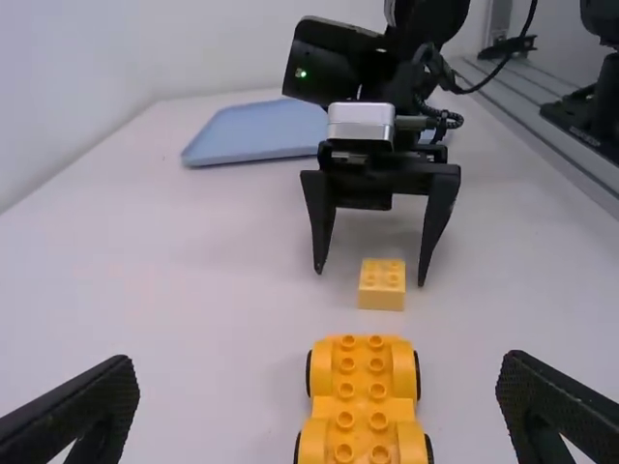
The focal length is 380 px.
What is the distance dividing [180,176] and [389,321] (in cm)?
36.5

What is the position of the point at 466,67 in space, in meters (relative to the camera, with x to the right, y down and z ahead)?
(0.295, -0.334, 0.742)

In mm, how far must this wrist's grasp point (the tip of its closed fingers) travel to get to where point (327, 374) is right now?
112

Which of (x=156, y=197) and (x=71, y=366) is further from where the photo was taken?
(x=156, y=197)

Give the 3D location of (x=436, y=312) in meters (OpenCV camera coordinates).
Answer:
(0.083, 0.054, 0.265)

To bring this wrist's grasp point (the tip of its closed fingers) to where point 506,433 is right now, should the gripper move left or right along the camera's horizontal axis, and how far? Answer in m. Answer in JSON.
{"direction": "right", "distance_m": 0.097}

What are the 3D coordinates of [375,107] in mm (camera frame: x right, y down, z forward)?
(35, -77, 228)

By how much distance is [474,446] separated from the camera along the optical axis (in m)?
0.189

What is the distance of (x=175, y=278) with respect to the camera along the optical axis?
0.325 meters

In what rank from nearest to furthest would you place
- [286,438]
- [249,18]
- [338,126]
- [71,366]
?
1. [286,438]
2. [338,126]
3. [71,366]
4. [249,18]

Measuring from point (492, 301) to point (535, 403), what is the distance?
204 mm

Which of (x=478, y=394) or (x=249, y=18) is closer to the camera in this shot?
(x=478, y=394)

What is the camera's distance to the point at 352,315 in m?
0.270

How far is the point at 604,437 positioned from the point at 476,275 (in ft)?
0.793

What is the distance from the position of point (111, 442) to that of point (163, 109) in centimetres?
85.2

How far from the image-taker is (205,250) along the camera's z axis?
0.355 metres

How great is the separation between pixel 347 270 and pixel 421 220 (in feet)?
0.324

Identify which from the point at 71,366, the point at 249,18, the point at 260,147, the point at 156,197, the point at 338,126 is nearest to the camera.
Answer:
the point at 338,126

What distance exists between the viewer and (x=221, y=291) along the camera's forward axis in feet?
1.003

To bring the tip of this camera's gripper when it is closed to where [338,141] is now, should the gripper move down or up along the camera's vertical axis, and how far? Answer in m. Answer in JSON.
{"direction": "up", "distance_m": 0.096}

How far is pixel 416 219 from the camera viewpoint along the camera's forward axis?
0.363 meters

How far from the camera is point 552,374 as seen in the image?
0.078 metres

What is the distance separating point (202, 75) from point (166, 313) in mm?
745

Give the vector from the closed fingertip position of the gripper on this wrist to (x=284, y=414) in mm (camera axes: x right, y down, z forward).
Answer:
(-19, 67, 118)

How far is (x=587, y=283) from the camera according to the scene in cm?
27.3

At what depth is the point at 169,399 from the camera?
0.227m

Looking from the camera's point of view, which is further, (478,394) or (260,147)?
(260,147)
